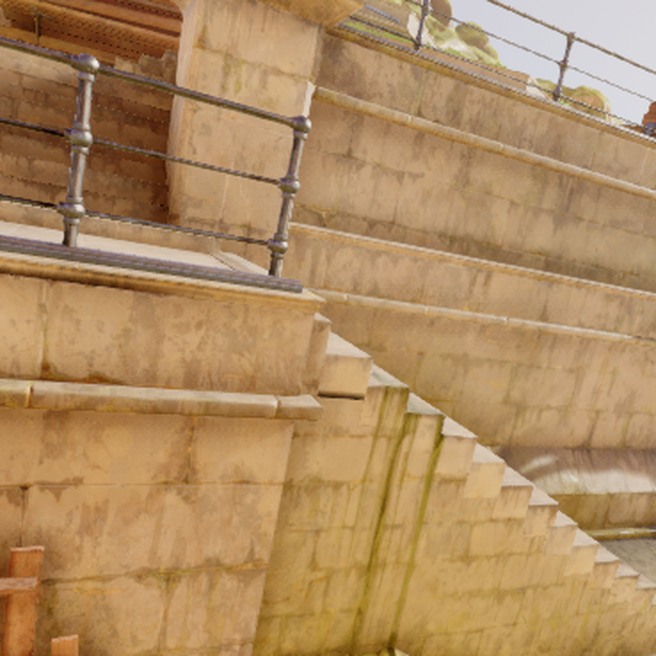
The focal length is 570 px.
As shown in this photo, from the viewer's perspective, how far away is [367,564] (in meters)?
4.29

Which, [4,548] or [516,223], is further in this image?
[516,223]

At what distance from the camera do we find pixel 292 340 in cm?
359

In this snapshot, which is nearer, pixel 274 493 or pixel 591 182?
pixel 274 493

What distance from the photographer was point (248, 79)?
5.28m

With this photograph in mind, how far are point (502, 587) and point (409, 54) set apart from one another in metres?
5.59

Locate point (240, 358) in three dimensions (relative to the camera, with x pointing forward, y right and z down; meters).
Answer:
(3.49, -0.53, 0.19)

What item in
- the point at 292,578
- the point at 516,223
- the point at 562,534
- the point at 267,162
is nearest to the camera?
the point at 292,578

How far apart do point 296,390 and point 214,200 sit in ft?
8.25

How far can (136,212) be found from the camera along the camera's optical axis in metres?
5.39

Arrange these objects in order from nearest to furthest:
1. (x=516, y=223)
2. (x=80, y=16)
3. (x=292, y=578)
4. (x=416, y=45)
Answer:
(x=292, y=578) → (x=416, y=45) → (x=516, y=223) → (x=80, y=16)

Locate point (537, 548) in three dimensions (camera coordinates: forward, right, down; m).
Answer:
(4.96, 1.87, 1.96)

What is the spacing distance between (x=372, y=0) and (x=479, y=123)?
10312 millimetres

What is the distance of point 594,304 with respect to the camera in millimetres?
8105

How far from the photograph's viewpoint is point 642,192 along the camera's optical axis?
8.05 m

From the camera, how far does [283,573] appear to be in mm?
4027

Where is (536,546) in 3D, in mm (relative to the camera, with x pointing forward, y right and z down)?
(4942, 1845, 1936)

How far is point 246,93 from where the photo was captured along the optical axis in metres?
5.30

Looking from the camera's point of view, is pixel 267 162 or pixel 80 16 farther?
pixel 80 16

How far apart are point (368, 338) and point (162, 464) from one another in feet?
12.5

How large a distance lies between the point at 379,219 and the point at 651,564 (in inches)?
253

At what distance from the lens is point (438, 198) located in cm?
701

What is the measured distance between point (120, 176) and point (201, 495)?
11.0 ft
